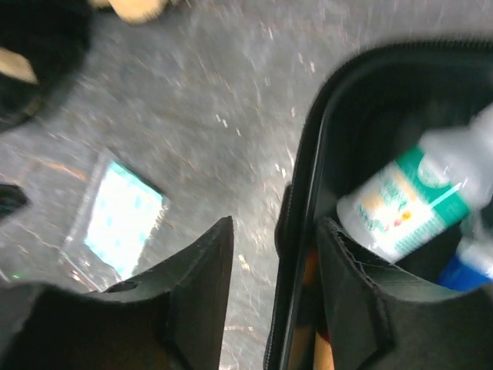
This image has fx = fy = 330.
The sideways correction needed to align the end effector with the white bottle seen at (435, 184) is 7.4 cm to the right.
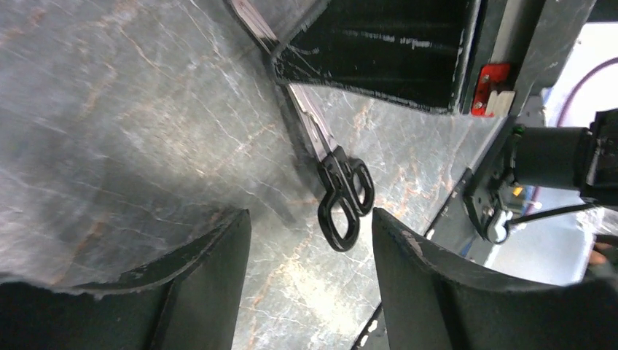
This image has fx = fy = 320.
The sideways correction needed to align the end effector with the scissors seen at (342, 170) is 1.8 cm to the right.
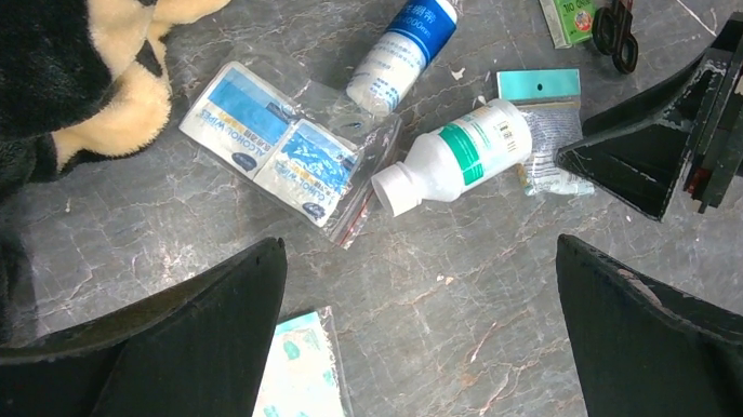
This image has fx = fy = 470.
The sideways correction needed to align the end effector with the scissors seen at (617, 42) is 14.9 cm to the right.
